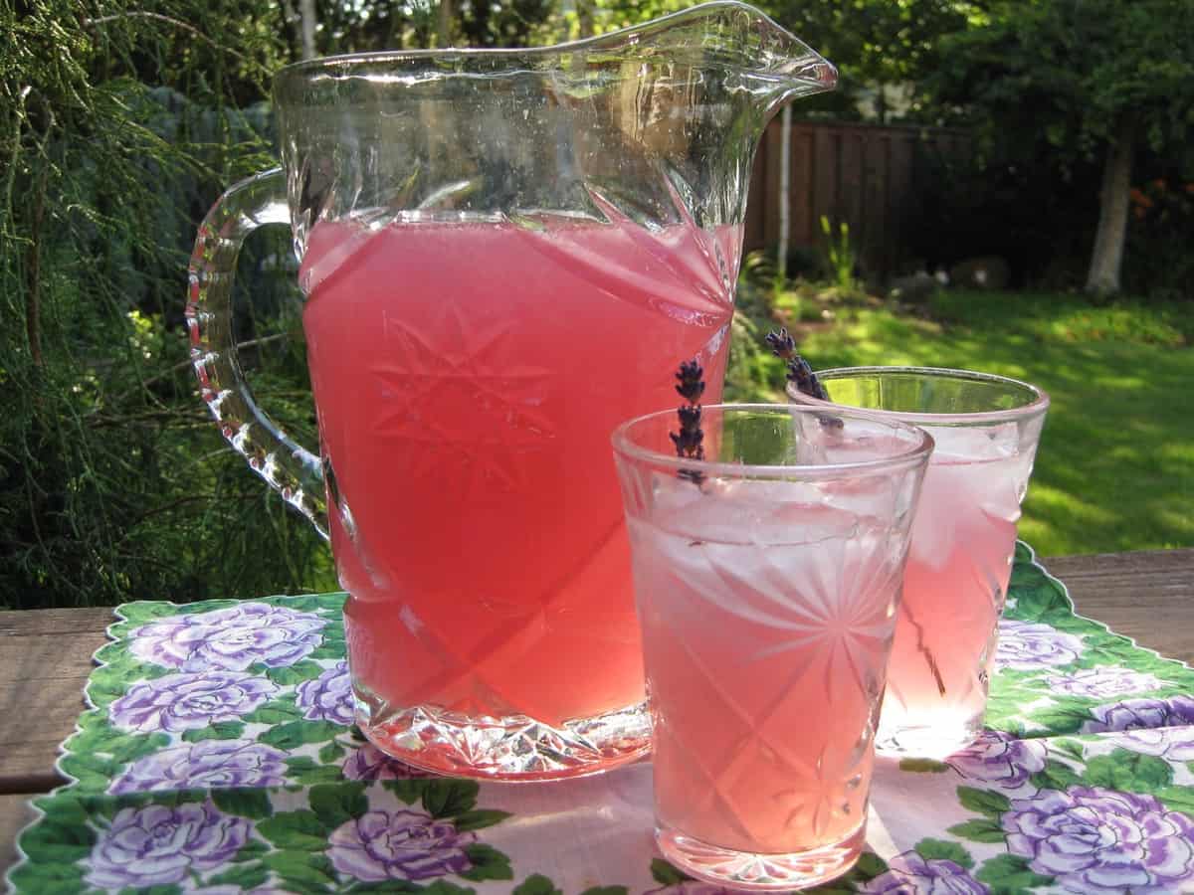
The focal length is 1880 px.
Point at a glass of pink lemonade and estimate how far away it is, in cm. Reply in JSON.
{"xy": [949, 542], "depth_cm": 50.9}
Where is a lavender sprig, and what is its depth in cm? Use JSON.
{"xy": [691, 418], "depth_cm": 45.0}
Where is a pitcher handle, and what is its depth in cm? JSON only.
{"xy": [222, 347], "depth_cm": 56.2}
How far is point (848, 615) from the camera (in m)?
0.448
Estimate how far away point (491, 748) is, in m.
0.508
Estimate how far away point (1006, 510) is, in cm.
51.6
